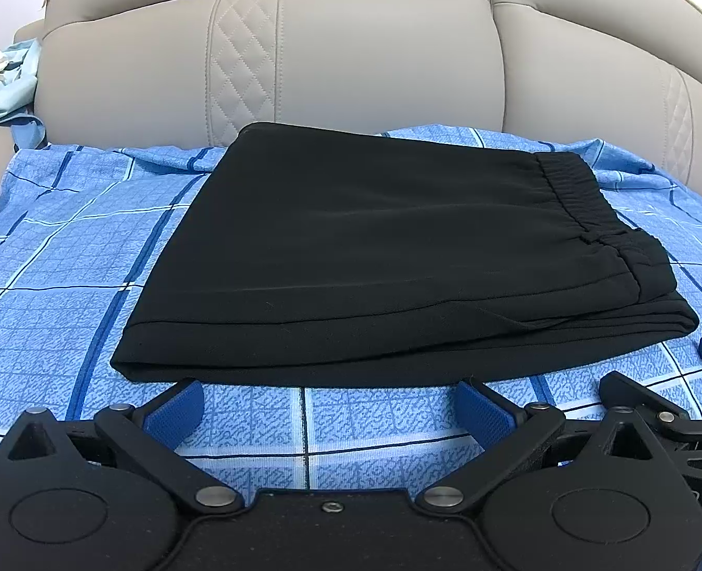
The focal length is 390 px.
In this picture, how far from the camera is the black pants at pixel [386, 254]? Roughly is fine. 194 mm
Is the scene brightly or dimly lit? It is brightly lit.
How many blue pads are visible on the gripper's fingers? Two blue pads are visible on the gripper's fingers.
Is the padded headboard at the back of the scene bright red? No, it is beige.
